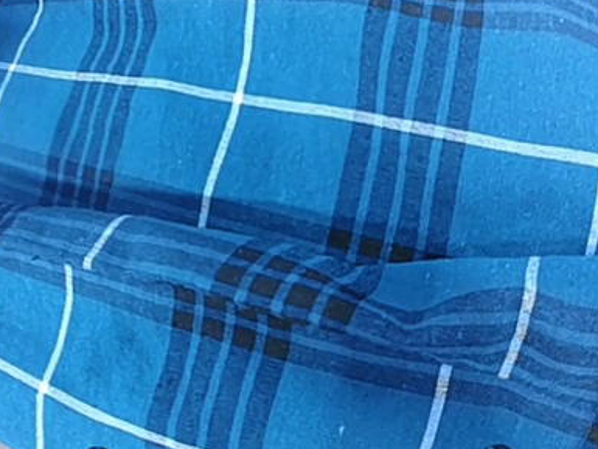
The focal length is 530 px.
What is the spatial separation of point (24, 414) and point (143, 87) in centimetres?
13.2

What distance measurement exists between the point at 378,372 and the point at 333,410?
17 mm

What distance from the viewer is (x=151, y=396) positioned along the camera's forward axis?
15.5cm

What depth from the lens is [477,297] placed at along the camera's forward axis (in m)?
0.121

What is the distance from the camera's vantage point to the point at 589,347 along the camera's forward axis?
0.357 ft

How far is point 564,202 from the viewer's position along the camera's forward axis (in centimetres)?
13.8

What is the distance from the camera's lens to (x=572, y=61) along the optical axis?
139mm

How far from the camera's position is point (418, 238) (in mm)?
159

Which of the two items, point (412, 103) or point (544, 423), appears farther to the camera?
point (412, 103)

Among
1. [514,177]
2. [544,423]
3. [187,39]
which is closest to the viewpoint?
[544,423]

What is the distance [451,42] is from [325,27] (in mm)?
42

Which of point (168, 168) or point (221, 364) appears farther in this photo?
point (168, 168)

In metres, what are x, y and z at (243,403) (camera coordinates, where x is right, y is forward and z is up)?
(-0.016, 0.146, -0.052)

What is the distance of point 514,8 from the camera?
147 millimetres

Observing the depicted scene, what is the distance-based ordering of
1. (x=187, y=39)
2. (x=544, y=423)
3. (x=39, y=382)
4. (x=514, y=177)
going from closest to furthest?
(x=544, y=423)
(x=514, y=177)
(x=39, y=382)
(x=187, y=39)

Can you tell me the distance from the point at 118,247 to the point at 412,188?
0.091 meters

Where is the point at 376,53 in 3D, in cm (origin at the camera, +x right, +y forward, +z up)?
(2.5, 15.9, 5.4)

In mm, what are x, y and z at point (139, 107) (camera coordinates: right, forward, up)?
(-61, 192, 44)

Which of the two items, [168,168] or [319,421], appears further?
[168,168]

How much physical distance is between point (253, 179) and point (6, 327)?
0.362ft

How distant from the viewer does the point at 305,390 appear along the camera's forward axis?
14.3cm

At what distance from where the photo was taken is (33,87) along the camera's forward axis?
21.4 centimetres

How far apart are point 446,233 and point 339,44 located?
2.74 inches
